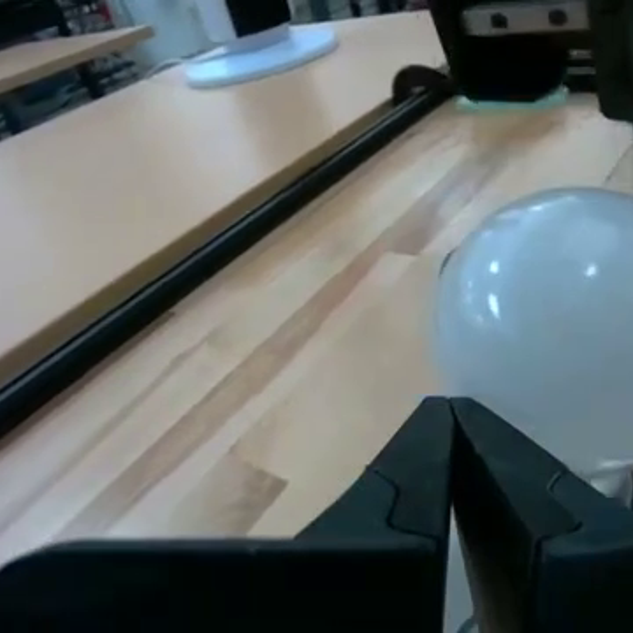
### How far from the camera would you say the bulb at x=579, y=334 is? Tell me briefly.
That's 11.1 centimetres.

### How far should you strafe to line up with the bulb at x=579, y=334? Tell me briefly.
Estimate: 2.5 centimetres to the right.

